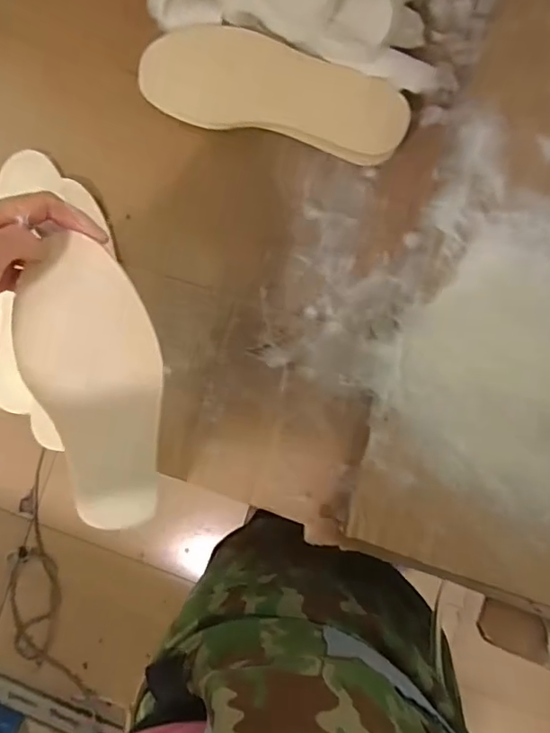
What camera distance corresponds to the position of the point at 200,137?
55.2cm

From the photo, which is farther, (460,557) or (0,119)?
(0,119)

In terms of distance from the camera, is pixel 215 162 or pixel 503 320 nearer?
pixel 503 320

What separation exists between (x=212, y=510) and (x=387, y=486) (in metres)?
0.856

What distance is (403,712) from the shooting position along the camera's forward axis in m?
0.320

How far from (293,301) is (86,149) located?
0.938 ft

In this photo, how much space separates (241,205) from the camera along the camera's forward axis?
1.737 feet

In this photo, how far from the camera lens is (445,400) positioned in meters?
0.448

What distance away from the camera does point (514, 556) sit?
0.425m

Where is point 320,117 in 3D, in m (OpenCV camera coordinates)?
(0.045, -0.246, 0.514)

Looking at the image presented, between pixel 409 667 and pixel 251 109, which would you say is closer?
pixel 409 667

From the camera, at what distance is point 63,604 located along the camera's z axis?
127.0cm

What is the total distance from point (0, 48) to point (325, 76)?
1.236 feet

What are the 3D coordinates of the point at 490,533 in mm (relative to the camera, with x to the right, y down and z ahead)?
(178, 138, 431)

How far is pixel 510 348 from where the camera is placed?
0.442 m

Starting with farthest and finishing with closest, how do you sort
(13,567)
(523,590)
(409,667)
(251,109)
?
(13,567), (251,109), (409,667), (523,590)

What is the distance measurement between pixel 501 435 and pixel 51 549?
46.25 inches

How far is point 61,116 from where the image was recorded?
574 millimetres

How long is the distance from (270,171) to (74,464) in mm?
337

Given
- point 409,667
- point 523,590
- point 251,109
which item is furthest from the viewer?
point 251,109

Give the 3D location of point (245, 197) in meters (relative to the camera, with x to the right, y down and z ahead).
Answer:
(-0.030, -0.172, 0.530)

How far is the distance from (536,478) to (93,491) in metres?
0.367

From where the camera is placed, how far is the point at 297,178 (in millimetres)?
521
